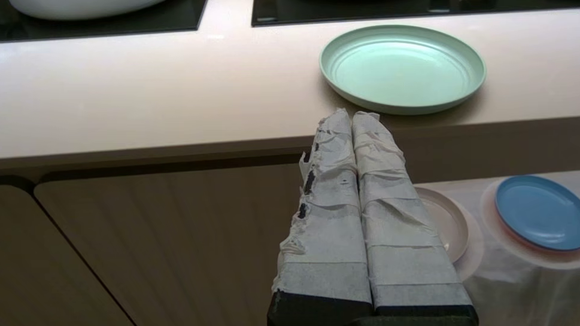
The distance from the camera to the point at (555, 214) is 792 mm.
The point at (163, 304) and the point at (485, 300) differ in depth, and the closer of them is the point at (163, 304).
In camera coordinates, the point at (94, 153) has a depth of 422 mm.
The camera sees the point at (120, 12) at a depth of 664 mm.
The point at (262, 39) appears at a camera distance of 581 mm.
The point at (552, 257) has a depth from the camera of 728 mm.
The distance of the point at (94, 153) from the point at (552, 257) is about 802 mm.
